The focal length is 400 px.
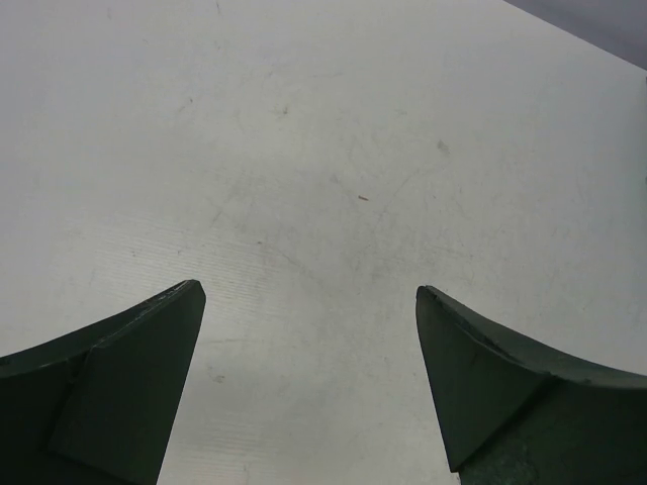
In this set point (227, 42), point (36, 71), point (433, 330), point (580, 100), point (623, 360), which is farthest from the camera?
point (580, 100)

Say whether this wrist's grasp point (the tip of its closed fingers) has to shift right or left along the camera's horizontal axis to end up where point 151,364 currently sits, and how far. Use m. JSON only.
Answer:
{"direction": "left", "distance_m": 0.041}

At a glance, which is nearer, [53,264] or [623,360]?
[53,264]

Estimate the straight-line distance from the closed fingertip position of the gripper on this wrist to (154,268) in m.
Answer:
0.251

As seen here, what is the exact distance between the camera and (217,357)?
0.357m

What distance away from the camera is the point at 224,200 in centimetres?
38.5

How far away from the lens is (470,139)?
49.2cm

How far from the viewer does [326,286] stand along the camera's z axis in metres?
0.400

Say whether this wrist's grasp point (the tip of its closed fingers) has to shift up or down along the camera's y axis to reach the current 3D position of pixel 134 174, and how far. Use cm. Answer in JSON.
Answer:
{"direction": "up", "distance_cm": 8.4}

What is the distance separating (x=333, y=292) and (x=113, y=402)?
319 mm

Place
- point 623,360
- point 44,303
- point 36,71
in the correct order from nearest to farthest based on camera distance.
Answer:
point 44,303
point 36,71
point 623,360

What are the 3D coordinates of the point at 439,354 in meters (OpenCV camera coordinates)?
(0.036, 0.032, 0.120)

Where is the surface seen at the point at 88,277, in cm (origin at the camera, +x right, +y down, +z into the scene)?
(-19.9, 2.6, 33.7)

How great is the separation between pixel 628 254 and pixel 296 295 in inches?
18.56

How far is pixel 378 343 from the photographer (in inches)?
16.00

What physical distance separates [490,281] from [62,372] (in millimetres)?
462

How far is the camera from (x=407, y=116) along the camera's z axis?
1.539ft

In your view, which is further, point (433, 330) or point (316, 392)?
point (316, 392)

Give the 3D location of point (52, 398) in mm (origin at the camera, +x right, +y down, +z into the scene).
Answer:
(-47, 26, 68)

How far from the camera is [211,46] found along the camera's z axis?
0.410 m

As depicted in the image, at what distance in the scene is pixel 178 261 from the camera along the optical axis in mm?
362

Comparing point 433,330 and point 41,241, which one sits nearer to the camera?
point 433,330

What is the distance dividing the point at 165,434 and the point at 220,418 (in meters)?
0.254

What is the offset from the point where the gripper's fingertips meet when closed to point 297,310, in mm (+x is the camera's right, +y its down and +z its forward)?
(-18, 45, 238)

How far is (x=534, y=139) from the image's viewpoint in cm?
52.4

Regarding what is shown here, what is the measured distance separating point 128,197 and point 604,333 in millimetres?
575

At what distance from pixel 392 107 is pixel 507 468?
44.1 centimetres
